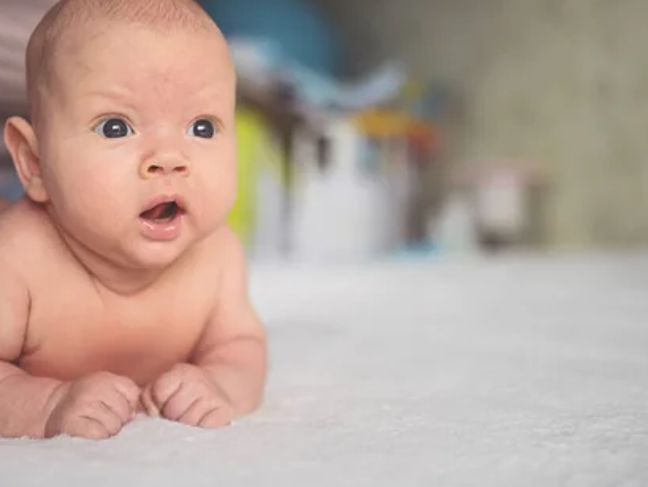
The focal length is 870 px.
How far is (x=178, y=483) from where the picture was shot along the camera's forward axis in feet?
1.50

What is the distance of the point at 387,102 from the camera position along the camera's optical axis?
3.09 meters

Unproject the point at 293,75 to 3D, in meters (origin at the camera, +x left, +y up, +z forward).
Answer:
(0.09, 0.53, 2.71)

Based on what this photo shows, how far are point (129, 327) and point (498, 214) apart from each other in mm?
2576

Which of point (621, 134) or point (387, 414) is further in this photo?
point (621, 134)

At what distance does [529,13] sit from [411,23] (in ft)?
1.50

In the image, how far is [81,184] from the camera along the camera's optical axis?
21.9 inches

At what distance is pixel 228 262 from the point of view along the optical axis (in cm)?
70

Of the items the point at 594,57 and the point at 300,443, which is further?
the point at 594,57

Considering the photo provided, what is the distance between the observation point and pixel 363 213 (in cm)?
289

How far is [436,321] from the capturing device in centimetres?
119

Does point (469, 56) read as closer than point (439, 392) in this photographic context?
No

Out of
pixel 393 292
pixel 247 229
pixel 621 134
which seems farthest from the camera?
pixel 621 134

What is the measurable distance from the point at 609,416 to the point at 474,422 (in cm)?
10

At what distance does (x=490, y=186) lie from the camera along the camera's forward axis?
10.2 ft

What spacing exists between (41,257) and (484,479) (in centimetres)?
34

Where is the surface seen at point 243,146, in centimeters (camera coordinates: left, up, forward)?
(24, 28, 253)

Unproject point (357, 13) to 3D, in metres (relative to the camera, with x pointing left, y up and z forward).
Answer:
(-0.14, 0.94, 3.51)

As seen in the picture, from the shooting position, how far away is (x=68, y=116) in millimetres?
557

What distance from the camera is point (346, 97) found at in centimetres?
285

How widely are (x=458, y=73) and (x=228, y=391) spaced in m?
2.89

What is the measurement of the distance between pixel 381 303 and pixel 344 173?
1485 mm

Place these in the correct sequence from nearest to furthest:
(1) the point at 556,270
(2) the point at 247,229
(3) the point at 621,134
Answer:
(1) the point at 556,270 < (2) the point at 247,229 < (3) the point at 621,134
